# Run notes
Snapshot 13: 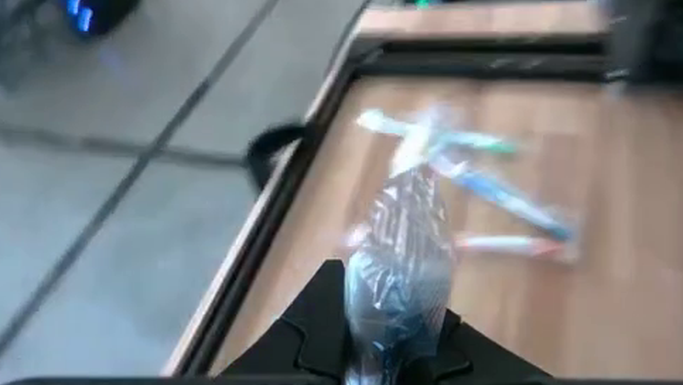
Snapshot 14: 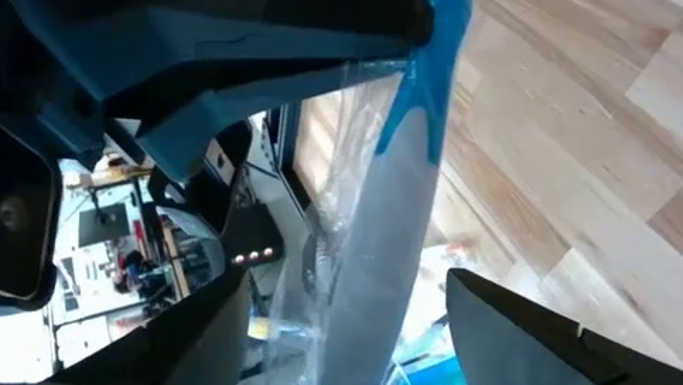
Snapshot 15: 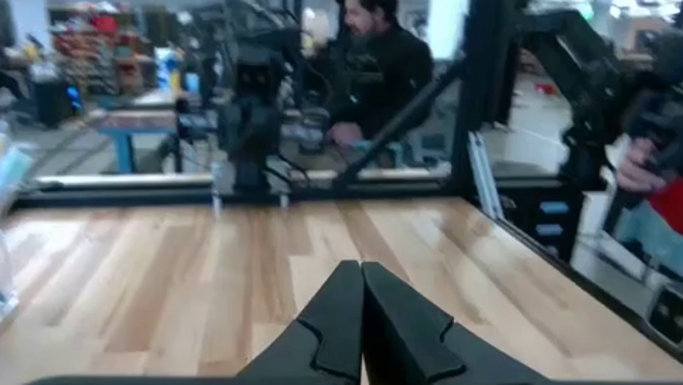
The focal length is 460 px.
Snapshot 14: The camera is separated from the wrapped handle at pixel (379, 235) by 9.6 centimetres.
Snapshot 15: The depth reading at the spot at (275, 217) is 60.3 centimetres.
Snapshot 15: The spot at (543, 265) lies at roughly 50.8 centimetres from the camera.
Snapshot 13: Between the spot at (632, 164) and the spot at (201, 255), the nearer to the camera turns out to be the spot at (632, 164).
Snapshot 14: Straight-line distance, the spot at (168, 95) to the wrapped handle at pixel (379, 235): 6.8 centimetres.
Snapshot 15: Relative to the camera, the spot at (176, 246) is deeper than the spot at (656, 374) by 15.9 centimetres.
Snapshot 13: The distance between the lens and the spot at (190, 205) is 187.0 centimetres.
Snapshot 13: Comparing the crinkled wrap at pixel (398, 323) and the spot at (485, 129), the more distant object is the spot at (485, 129).
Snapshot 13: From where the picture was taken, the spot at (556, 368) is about 34.0 centimetres away.
